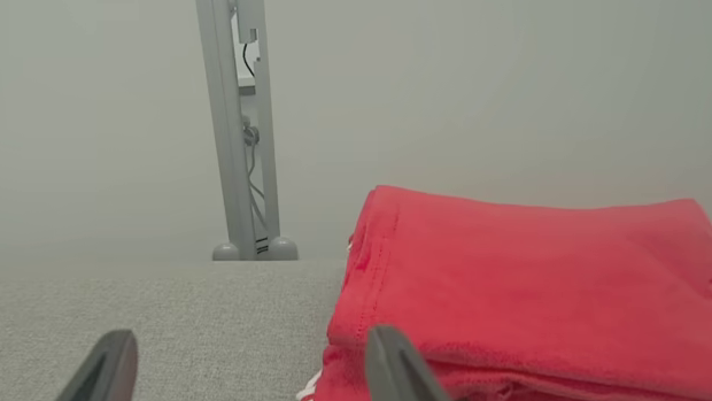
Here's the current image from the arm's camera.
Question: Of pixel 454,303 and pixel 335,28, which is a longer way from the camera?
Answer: pixel 335,28

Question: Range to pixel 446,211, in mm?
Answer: around 347 millimeters

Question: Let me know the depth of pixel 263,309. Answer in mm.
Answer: around 357 millimeters

